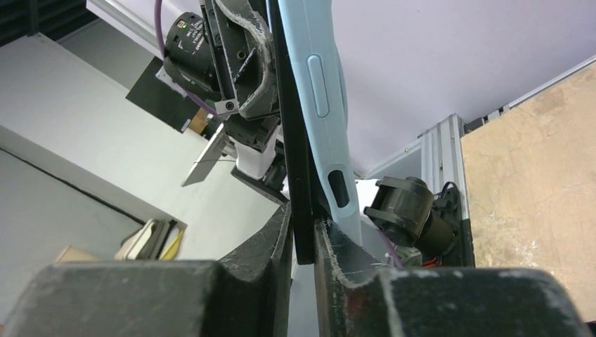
### How far is the blue case located at (307, 20) from the end of the gripper fingers? Reply in plain English.
I estimate 3.7 in.

